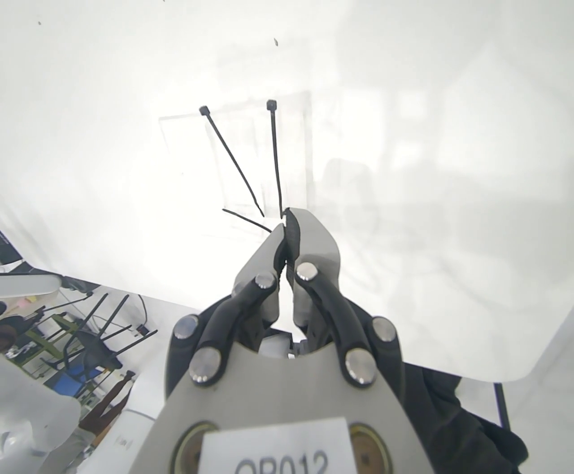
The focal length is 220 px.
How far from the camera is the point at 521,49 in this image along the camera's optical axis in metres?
0.098

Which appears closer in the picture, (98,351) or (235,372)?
(235,372)

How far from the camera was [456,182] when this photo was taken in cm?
13.2

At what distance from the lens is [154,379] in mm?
452

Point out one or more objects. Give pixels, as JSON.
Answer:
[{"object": "clear tray", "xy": [179, 130]}]

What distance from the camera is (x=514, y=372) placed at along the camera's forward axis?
0.581ft

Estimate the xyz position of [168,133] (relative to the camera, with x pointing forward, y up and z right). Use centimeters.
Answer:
(19.3, 9.0, -11.8)

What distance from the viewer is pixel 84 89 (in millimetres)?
203

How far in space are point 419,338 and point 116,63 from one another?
38.1cm

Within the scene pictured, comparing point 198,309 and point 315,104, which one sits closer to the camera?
point 315,104

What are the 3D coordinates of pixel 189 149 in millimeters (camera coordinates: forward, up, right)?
(193, 75, -98)

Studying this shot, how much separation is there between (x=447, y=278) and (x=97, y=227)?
467mm

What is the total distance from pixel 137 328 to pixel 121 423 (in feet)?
8.506

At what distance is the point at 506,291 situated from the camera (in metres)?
0.151

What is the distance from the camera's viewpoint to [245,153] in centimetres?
17.5

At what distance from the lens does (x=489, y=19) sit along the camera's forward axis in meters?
0.097

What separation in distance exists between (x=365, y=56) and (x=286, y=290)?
0.699ft

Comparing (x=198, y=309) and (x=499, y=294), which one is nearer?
(x=499, y=294)
